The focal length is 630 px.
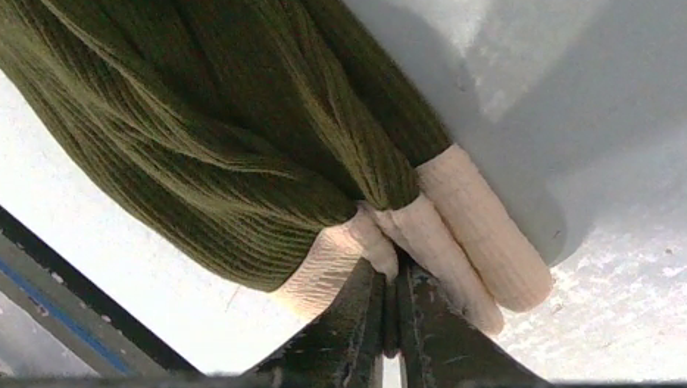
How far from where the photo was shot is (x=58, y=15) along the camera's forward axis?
0.400 feet

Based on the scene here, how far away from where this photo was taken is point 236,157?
4.88 inches

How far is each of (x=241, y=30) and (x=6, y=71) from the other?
0.226ft

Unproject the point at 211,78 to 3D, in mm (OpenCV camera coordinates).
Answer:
(-26, -23, 128)

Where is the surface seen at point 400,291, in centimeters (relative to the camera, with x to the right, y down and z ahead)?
(1.1, 1.8, 11.7)

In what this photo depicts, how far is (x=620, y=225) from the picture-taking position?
0.366 ft

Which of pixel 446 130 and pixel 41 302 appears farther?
pixel 41 302

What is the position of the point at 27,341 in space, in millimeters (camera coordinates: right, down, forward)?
(-267, 126, 558)

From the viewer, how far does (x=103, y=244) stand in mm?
291

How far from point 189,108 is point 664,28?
0.083 m

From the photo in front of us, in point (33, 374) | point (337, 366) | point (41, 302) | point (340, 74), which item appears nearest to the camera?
point (337, 366)

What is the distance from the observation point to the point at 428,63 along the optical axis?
0.114 meters

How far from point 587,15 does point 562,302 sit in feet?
0.221

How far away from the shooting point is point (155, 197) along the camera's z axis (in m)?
0.146

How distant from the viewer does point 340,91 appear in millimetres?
115

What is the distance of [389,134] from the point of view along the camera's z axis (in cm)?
12.1

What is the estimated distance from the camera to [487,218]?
12.2 centimetres

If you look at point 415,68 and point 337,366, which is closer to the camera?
point 337,366

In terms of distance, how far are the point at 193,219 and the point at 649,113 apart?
98 mm

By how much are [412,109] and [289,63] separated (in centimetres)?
2.4

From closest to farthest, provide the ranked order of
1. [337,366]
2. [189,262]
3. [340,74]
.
[337,366] → [340,74] → [189,262]

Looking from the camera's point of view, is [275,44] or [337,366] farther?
[275,44]
